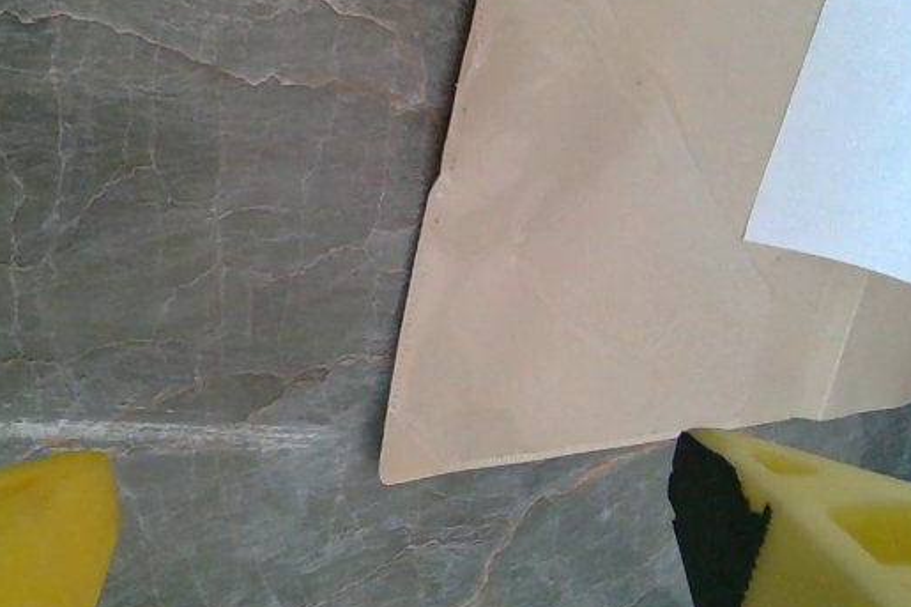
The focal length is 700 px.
Relative to the end effector, the white paper located at (860, 179) falls on the right.
Relative to the end effector, the tan folder falls on the right.
The forward offset of the white paper located at (860, 179) from the gripper's fingertips along the gripper's axis is 9 inches.
Only counting the approach direction, the tan folder is forward of the fingertip plane by 5 inches.
